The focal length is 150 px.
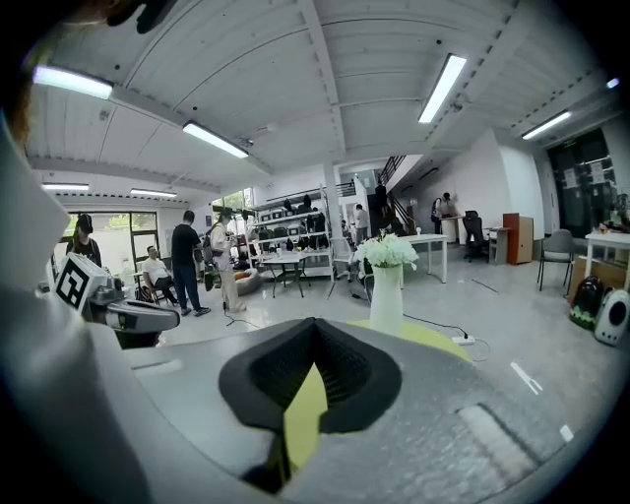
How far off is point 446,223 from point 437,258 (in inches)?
49.17

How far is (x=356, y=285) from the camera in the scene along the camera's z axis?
249.6 centimetres

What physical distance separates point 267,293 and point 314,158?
309.4 cm

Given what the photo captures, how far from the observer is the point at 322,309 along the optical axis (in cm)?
186.0

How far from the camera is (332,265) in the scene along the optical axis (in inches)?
115.56

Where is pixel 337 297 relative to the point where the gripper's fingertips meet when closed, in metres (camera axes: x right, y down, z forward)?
(0.330, 0.684, 2.061)

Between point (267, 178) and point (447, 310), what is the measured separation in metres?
4.410

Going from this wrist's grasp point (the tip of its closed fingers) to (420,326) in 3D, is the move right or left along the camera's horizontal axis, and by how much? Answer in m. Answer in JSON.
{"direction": "right", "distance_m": 0.344}

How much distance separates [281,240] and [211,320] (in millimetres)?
1981

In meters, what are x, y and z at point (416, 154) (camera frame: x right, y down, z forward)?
(2.287, -2.144, 2.651)

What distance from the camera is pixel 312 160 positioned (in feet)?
10.415

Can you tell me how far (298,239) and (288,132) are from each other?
2.041 m

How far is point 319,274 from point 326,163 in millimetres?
2464

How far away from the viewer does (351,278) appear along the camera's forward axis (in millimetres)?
2865

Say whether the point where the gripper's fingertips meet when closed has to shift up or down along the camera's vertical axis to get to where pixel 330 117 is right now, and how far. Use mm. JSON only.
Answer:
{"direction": "up", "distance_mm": 2171}

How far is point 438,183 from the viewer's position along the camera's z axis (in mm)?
3481

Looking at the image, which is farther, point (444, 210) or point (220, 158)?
point (444, 210)

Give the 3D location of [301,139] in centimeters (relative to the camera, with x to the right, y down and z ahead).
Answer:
(-26.6, -209.4, 246.9)

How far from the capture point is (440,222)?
3609mm

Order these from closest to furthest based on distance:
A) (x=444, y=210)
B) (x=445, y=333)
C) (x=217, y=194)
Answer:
(x=445, y=333)
(x=444, y=210)
(x=217, y=194)

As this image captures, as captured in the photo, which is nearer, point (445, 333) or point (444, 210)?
point (445, 333)

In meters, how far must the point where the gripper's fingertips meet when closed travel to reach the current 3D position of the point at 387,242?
0.286

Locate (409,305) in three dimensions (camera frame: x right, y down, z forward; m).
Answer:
(1.135, 0.685, 1.558)

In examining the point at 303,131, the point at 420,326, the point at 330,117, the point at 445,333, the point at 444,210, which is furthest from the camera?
the point at 444,210

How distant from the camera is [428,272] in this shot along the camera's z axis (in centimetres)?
232.3

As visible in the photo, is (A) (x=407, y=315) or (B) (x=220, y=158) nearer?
(A) (x=407, y=315)

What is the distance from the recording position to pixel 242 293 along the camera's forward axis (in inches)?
105.70
